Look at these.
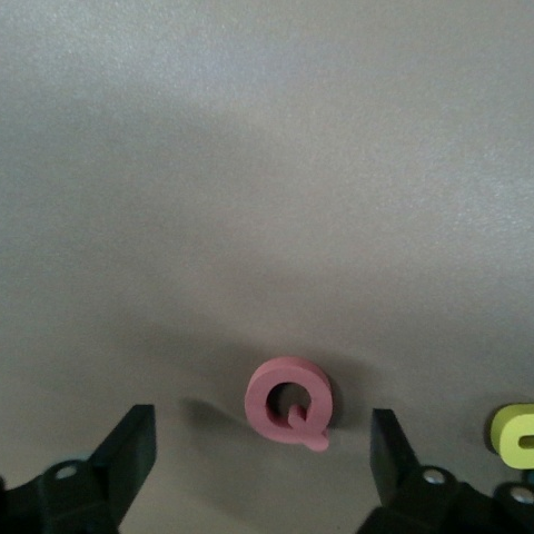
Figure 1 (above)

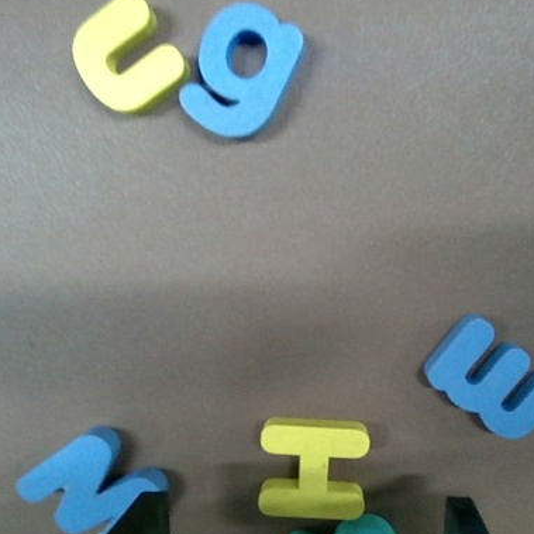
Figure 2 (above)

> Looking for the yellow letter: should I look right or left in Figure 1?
right
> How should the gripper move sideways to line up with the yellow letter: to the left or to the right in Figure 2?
left
